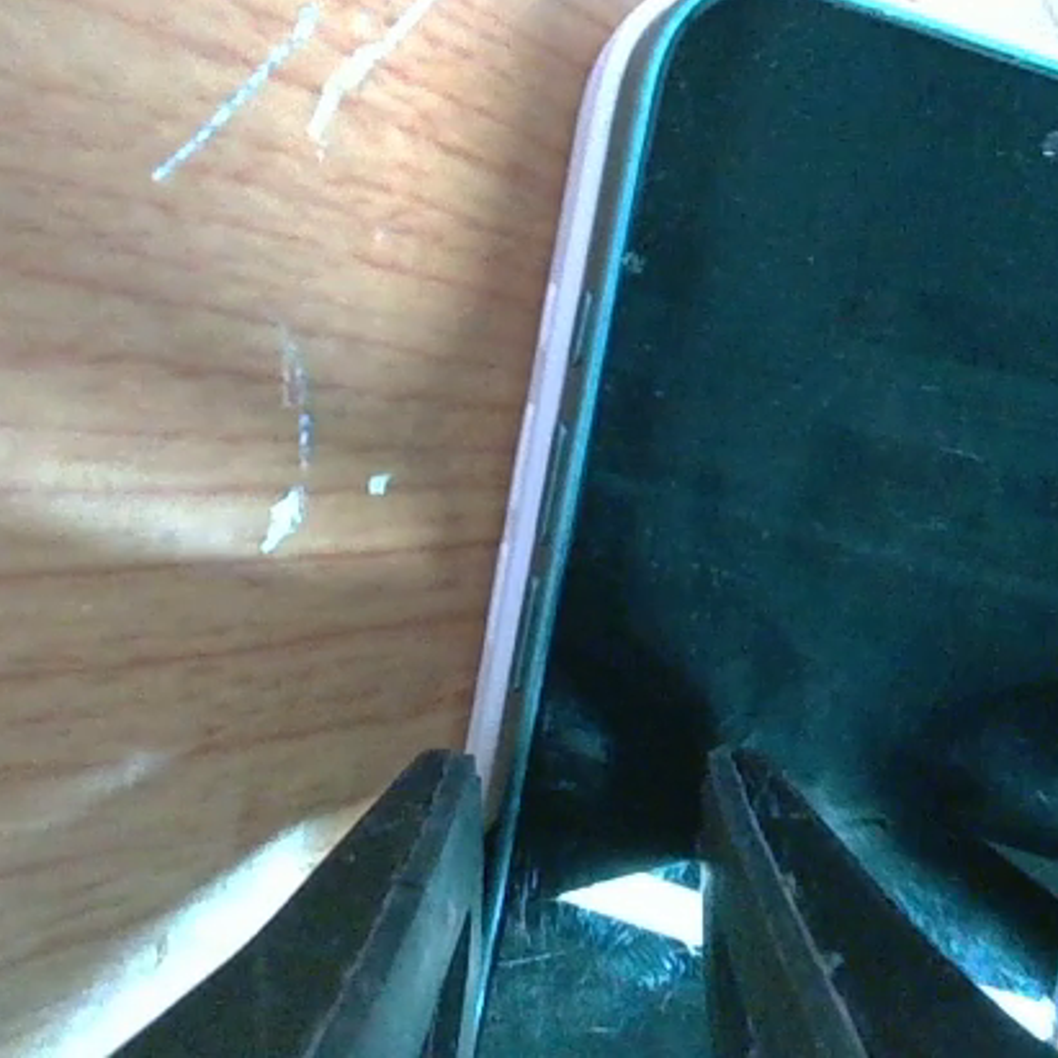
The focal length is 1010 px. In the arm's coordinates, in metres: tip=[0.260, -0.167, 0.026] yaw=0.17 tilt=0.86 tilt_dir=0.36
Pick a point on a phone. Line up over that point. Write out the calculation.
Phone: pixel (891, 446)
Going straight down, the gripper lands at: (565, 796)
Offset right in the image ~ 0.033 m
Offset up in the image ~ 0.030 m
Image right, in the arm's axes = (cos(yaw), sin(yaw)) = (cos(0.17), sin(0.17)) = (0.986, 0.169)
Image up, in the arm's axes = (-sin(yaw), cos(yaw)) = (-0.169, 0.986)
Move = offset right * image right + offset up * image up = 0.033 * (0.986, 0.169) + 0.030 * (-0.169, 0.986) = (0.027, 0.035) m
New position = tip + move = (0.260, -0.167) + (0.027, 0.035) = (0.287, -0.132) m
Length of the move = sqrt(0.027**2 + 0.035**2) = 0.044 m
Lined up already (within 0.02 m)? 0.044 >= 0.02, so no
